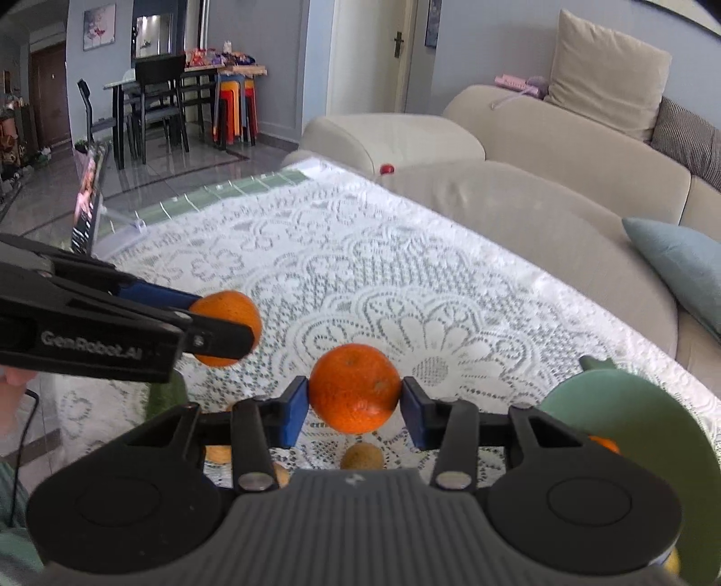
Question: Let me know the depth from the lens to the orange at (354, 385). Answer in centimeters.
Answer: 13.1 centimeters

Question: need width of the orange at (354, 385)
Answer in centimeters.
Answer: 3.7 centimeters

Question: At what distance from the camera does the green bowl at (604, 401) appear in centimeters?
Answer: 18.4 centimeters

